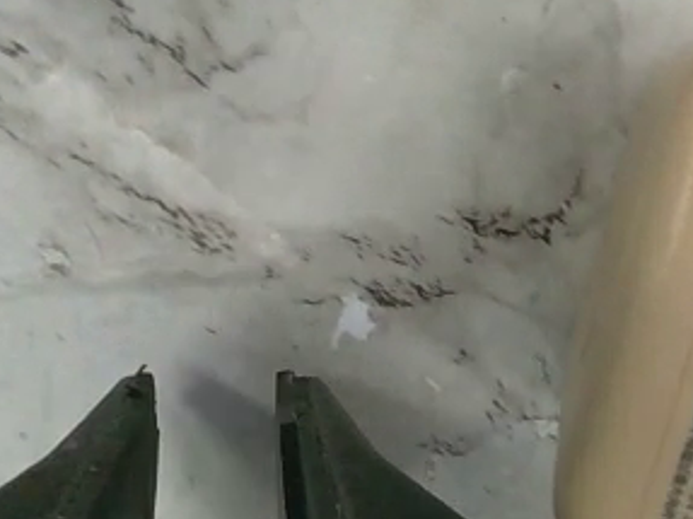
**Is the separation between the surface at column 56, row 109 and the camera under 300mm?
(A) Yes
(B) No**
A

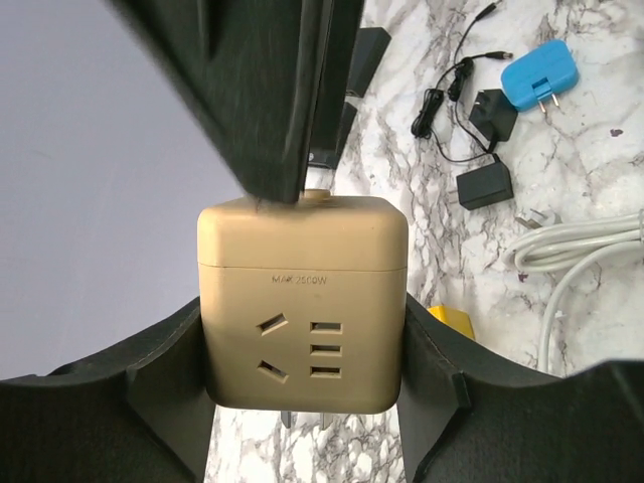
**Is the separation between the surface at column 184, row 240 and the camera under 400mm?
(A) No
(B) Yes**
A

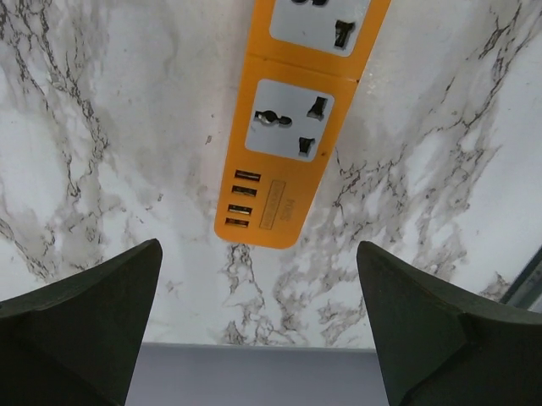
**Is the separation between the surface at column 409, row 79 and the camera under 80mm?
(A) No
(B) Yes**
A

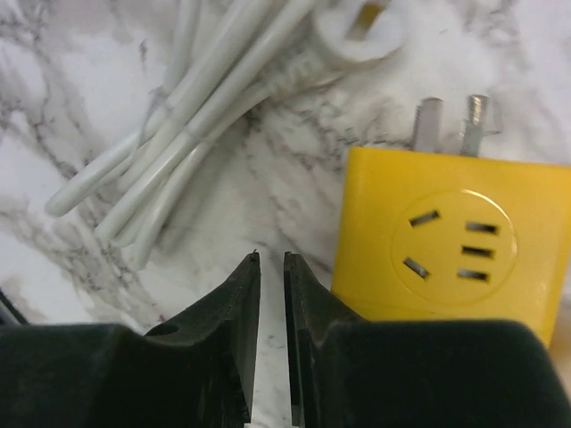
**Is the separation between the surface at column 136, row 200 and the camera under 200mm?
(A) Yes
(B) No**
A

